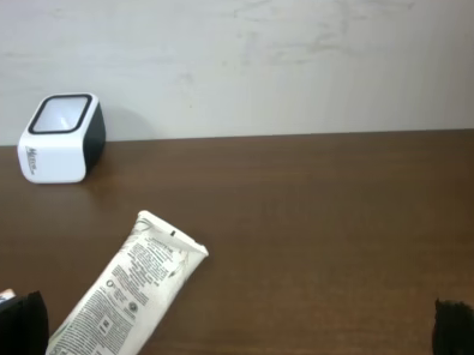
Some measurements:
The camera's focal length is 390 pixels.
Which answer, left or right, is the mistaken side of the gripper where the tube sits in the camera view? right
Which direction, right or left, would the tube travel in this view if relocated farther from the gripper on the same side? left
